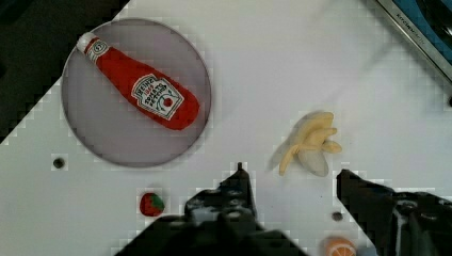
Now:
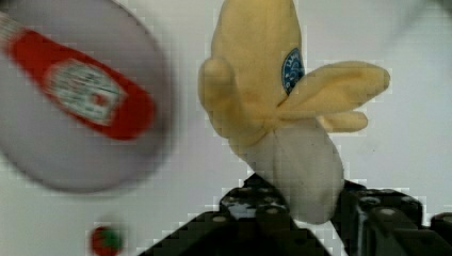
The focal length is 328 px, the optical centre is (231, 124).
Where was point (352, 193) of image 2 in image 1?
on the gripper
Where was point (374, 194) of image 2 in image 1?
on the gripper
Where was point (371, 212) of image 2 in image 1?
on the gripper
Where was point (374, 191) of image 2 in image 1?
on the gripper
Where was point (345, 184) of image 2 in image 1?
on the gripper
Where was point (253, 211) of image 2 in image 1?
on the gripper
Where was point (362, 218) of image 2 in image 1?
on the gripper
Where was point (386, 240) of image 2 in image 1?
on the gripper
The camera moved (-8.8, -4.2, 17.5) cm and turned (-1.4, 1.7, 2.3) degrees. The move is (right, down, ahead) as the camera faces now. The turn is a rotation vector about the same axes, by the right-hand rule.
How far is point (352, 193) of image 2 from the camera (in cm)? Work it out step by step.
Match in image 1: it moves with the camera, so can't triangulate
Estimated depth ≈ 13.6 cm
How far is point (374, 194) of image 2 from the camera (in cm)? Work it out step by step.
Match in image 1: it moves with the camera, so can't triangulate
Estimated depth ≈ 13.3 cm
